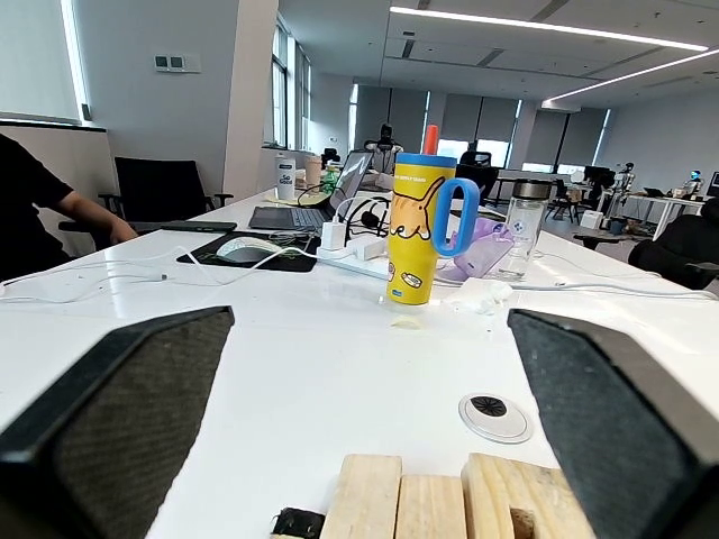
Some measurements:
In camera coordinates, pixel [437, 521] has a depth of 174 millimetres.
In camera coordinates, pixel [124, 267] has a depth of 543 millimetres.
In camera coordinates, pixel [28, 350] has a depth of 317 millimetres.
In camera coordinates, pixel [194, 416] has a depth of 77 millimetres.
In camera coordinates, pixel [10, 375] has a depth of 281 millimetres.
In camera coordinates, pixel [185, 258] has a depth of 610 millimetres.
